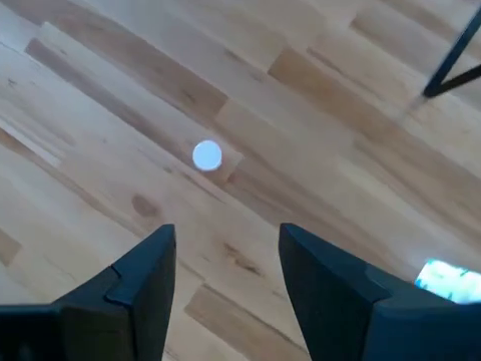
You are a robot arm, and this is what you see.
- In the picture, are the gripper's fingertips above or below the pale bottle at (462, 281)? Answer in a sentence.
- In the picture, the gripper's fingertips are above the pale bottle at (462, 281).
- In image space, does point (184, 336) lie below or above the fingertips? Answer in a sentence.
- Point (184, 336) appears below the fingertips in the frame.
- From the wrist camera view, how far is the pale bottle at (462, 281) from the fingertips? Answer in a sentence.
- The gap is 285 millimetres.
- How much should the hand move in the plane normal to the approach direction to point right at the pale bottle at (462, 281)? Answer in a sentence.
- It's 217 millimetres right and 124 millimetres down in the gripper's frame.
